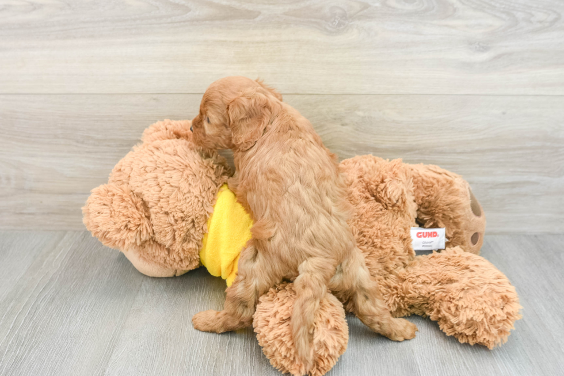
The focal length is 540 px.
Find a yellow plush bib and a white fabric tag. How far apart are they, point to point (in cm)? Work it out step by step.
Yellow plush bib: pixel (225, 236), depth ≈ 54.1 cm
White fabric tag: pixel (427, 239), depth ≈ 57.9 cm
Difference in the image plane ≈ 21.4 cm
Depth difference = 57.9 - 54.1 = 3.8 cm
Straight-line distance = √(difference in the image plane² + depth difference²) = √(21.4² + 3.8²) = 21.7 cm
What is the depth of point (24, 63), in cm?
60.2
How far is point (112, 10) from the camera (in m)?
0.57
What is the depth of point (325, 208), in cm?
48.8
